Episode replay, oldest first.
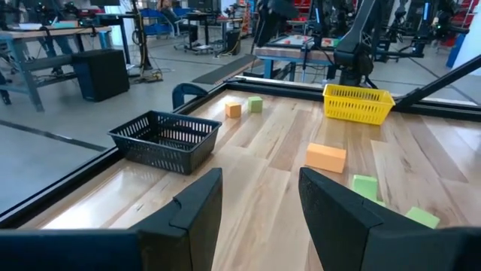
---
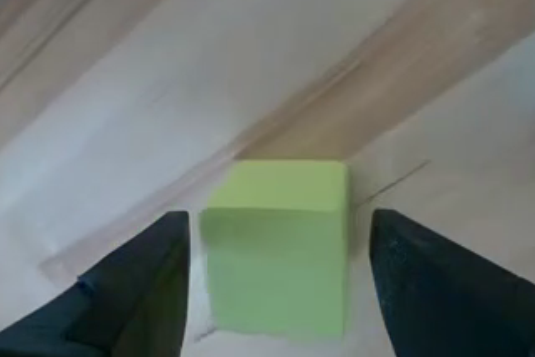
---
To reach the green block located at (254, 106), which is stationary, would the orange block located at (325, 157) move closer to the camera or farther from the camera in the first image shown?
farther
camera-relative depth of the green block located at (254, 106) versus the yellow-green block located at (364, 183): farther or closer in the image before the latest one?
farther
